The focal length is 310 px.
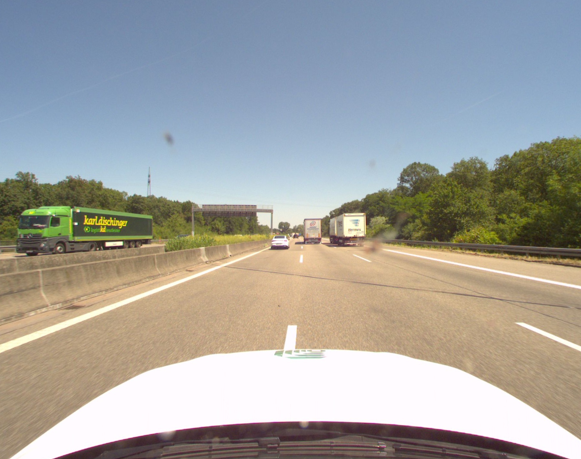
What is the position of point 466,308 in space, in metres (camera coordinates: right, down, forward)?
(3.41, 1.52, 6.04)

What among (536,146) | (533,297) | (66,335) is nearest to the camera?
(66,335)

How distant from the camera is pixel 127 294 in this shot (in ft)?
26.7

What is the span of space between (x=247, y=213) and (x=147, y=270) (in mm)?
66415

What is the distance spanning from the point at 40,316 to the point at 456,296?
8.63m

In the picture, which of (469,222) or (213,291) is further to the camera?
(469,222)

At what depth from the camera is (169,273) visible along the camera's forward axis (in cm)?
1224

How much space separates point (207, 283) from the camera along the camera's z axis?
9958 millimetres

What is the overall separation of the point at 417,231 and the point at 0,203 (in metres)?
89.0

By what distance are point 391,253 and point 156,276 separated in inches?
662

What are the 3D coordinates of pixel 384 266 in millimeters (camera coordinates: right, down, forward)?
(4277, 1656, 14264)

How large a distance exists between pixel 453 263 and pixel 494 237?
35.1 feet

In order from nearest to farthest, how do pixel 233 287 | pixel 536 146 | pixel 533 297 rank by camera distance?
pixel 533 297 → pixel 233 287 → pixel 536 146

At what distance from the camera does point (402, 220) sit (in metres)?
46.6

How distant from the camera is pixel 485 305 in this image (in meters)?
6.21

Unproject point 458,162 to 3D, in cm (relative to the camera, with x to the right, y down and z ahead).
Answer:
(4085, -1608, 7576)

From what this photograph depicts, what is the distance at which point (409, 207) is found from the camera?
4815 cm

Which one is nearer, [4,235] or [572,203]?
[572,203]

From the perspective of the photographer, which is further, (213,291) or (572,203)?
(572,203)

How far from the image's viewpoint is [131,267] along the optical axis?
395 inches

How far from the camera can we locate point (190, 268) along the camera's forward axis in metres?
14.4

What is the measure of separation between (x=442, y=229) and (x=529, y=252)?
17.8 meters

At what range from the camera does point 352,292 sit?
25.7 feet
